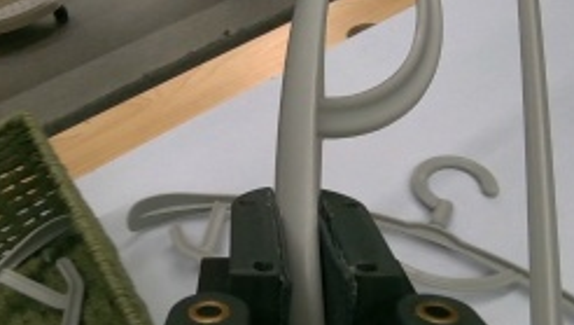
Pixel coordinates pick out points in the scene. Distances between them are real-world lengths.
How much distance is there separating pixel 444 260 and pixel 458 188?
0.071 metres

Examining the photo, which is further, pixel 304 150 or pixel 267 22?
pixel 267 22

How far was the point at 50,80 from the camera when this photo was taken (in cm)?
154.8

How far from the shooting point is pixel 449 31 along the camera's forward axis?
1.821 ft

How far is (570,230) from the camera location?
377 mm

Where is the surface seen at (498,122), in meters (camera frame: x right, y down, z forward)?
(0.181, -0.033, 0.457)

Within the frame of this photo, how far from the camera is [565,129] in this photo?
1.468ft

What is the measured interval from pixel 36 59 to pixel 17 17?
0.157 metres

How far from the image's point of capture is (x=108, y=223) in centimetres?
39.9

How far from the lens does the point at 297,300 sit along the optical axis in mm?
87

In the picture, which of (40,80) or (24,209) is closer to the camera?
(24,209)

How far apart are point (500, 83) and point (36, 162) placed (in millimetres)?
408

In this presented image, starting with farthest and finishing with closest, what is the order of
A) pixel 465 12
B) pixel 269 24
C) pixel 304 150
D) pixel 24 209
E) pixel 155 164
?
pixel 269 24 → pixel 465 12 → pixel 155 164 → pixel 24 209 → pixel 304 150

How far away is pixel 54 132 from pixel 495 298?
4.331ft

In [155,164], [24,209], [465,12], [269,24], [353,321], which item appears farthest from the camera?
[269,24]

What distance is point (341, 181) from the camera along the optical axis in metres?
0.420

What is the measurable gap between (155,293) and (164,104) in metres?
0.233

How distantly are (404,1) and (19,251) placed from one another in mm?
497

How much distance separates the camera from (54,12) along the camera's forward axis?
175.1 centimetres

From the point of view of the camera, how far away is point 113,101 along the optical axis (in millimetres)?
1457

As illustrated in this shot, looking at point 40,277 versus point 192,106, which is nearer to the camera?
point 40,277

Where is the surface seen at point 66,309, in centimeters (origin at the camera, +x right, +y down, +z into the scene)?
(-14.9, 9.9, 32.4)

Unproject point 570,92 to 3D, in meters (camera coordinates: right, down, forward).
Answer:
(0.252, -0.061, 0.481)
